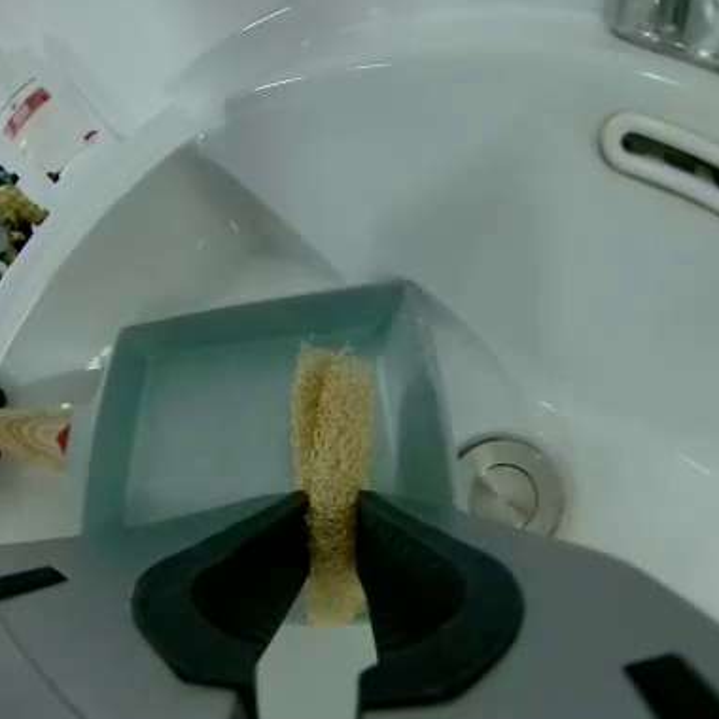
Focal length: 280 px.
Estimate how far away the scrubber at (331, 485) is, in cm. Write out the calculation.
Actual size ≈ 2.5 cm
Endpoints: (298, 485), (366, 485)
Size in the image = 366 − 298 = 68 px
Distance = focal length × actual size / size in the image = 280 × 2.5 / 68 = 10.3 cm
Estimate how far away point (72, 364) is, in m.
0.187
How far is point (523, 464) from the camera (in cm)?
12.7
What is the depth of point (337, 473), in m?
0.097
